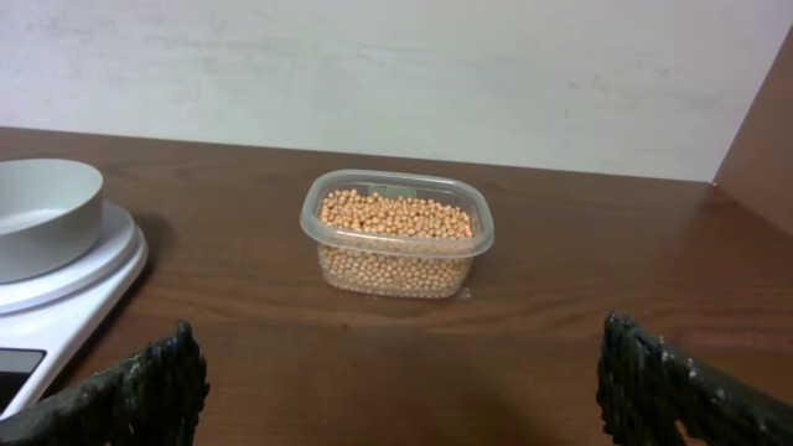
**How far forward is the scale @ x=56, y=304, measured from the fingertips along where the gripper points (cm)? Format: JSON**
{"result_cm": 16.1}

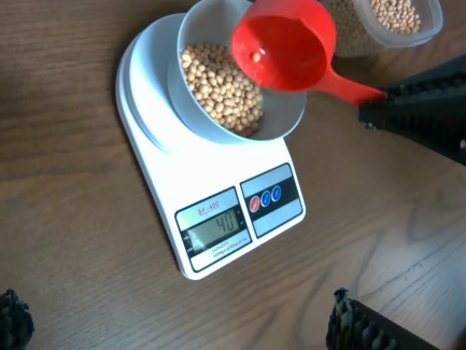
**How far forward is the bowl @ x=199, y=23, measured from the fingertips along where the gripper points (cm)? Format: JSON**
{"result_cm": 24.8}

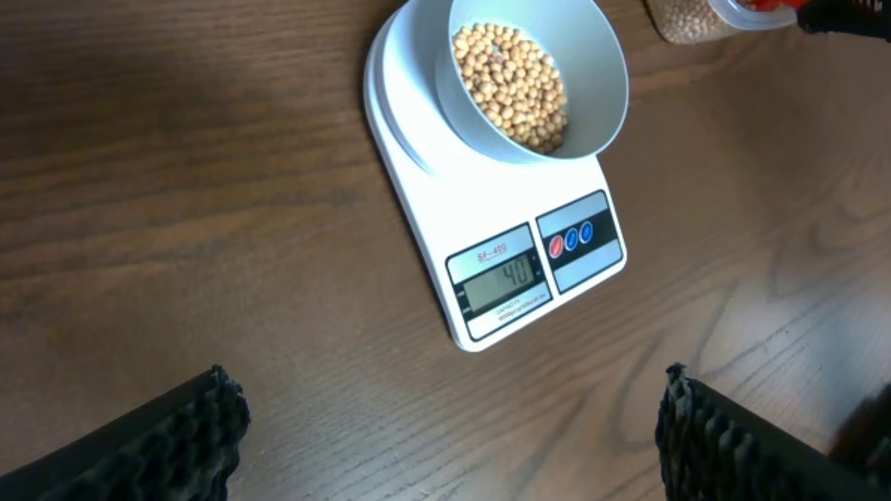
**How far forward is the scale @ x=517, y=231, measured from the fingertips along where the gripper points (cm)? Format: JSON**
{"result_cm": 21.4}

